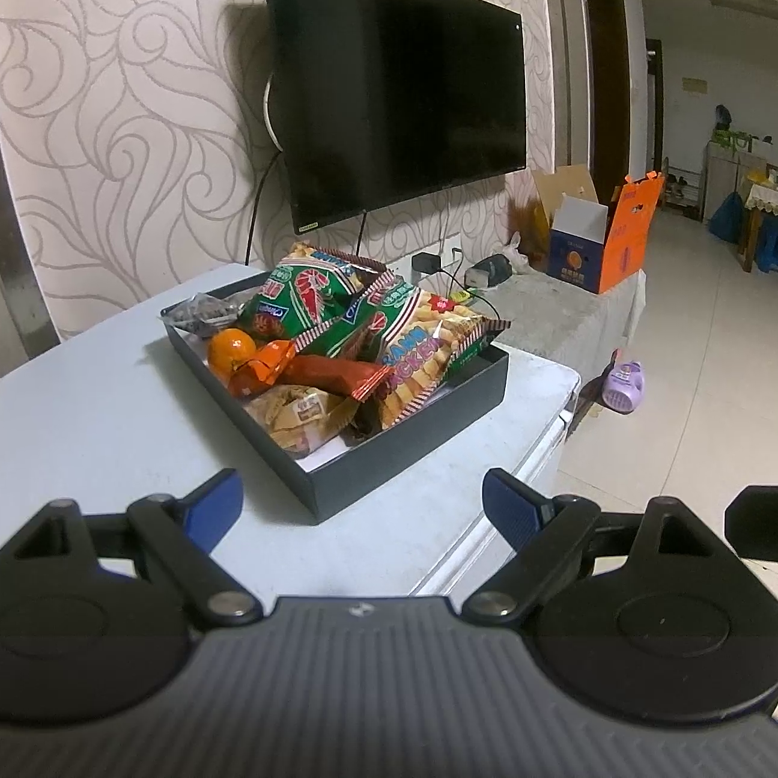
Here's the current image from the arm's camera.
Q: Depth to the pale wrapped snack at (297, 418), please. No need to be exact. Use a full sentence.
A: Measured from the camera, the pale wrapped snack at (297, 418) is 11 in away.
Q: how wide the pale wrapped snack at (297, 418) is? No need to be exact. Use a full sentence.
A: A gripper closing on the pale wrapped snack at (297, 418) needs an opening of about 2 in.
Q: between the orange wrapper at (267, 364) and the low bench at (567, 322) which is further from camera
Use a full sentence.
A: In terms of distance to the camera, between the orange wrapper at (267, 364) and the low bench at (567, 322) the larger belongs to the low bench.
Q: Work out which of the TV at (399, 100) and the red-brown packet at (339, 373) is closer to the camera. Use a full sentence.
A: Between the red-brown packet at (339, 373) and the TV at (399, 100), the nearer to the camera turns out to be the red-brown packet.
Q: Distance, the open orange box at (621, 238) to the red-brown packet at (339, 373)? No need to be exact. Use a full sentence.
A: The actual distance between the open orange box at (621, 238) and the red-brown packet at (339, 373) is close to 52 in.
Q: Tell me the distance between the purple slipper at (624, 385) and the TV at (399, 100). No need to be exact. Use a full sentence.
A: The real-world distance between the purple slipper at (624, 385) and the TV at (399, 100) is approximately 52 in.
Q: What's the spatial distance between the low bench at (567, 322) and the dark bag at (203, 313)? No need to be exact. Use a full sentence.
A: From the low bench at (567, 322) to the dark bag at (203, 313) it is 42 in.
